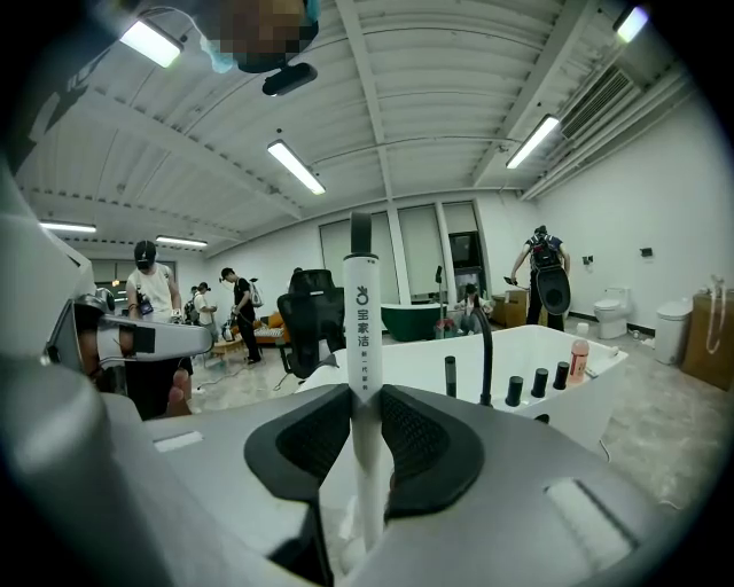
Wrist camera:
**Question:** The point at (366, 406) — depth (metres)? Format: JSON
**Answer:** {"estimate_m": 0.10}

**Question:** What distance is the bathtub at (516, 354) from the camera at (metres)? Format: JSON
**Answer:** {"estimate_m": 0.69}

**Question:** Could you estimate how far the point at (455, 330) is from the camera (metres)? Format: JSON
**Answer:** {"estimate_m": 2.03}

